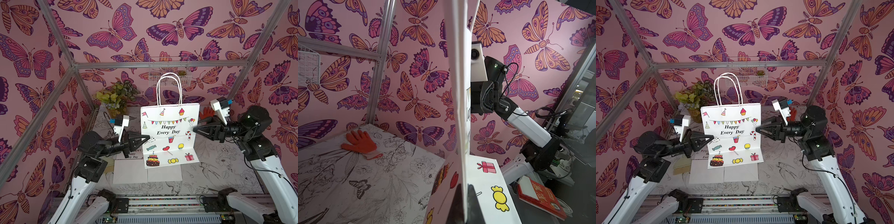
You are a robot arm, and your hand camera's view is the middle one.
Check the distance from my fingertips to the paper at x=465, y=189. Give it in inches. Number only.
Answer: 0.6
